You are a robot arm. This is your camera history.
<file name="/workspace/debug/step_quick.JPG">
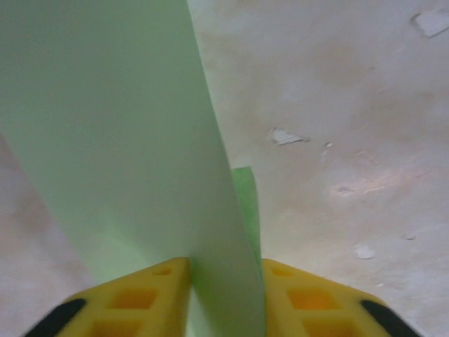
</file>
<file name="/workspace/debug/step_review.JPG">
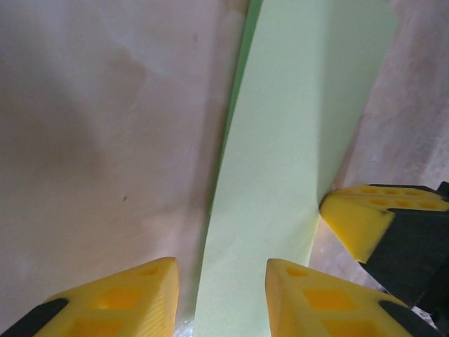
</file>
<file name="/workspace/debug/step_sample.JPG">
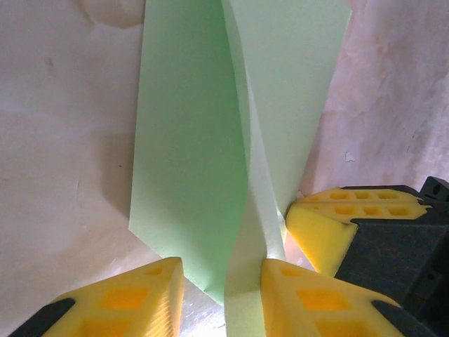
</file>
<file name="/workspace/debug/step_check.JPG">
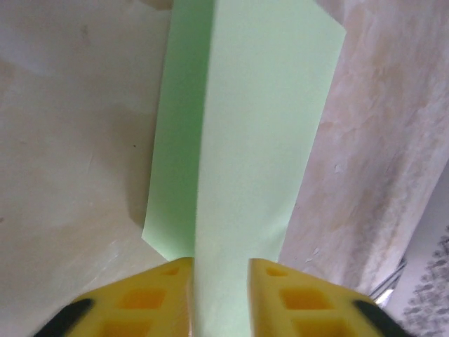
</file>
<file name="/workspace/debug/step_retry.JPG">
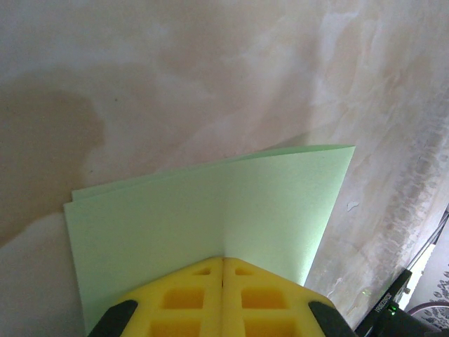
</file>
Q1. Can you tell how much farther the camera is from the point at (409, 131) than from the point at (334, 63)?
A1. 8 centimetres

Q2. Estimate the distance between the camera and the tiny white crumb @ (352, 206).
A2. 16 centimetres

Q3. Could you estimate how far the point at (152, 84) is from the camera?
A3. 6 centimetres

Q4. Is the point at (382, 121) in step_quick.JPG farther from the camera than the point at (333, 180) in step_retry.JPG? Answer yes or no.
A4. No

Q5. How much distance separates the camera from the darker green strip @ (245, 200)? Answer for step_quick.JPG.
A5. 10 centimetres

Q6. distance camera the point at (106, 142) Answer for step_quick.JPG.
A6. 10 centimetres

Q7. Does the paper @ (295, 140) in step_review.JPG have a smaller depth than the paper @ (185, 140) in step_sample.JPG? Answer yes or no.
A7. No

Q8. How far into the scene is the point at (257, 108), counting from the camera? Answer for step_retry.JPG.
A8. 8 centimetres

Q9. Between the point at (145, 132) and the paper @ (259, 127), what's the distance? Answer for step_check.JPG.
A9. 5 centimetres

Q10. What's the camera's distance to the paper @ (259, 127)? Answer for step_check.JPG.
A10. 12 centimetres

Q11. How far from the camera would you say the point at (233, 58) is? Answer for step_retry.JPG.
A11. 7 centimetres

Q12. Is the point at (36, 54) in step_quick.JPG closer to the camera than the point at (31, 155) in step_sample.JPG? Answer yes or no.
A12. No

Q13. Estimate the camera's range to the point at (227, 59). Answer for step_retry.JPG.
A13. 7 centimetres

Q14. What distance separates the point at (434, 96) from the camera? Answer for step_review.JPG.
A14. 24 centimetres

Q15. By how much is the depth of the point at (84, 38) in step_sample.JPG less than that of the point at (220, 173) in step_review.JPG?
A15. 4 centimetres

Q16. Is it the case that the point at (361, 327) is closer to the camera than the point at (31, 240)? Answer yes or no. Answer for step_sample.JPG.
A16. Yes

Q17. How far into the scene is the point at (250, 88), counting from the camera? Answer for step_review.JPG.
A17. 10 centimetres

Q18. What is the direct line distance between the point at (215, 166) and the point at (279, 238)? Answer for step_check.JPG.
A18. 8 centimetres

